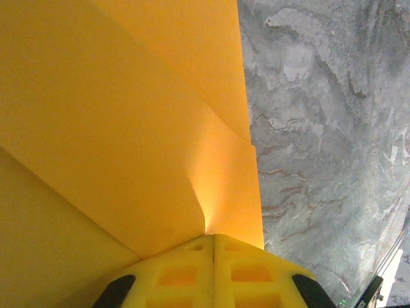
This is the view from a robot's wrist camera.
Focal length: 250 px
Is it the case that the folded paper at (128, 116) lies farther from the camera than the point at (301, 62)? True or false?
false
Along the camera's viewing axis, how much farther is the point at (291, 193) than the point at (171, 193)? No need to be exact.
roughly 54 mm
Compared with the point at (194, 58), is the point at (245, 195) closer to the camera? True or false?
false
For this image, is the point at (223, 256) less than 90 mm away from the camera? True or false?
true
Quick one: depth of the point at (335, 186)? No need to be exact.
roughly 171 mm
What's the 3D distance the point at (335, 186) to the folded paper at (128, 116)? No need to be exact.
roughly 156 mm
